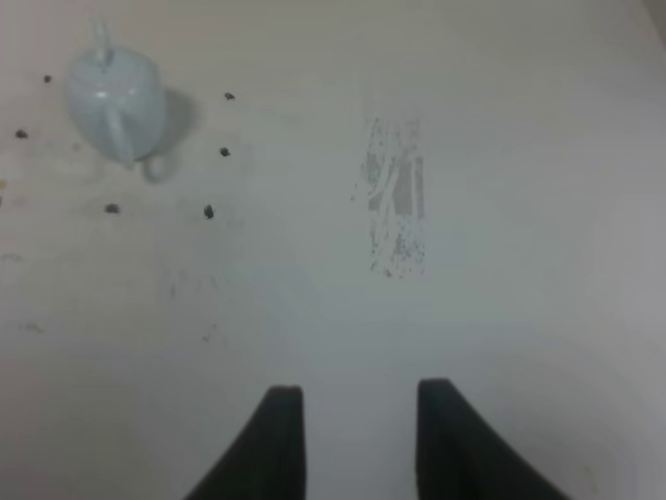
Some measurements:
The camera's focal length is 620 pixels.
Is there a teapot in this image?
yes
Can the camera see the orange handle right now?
no
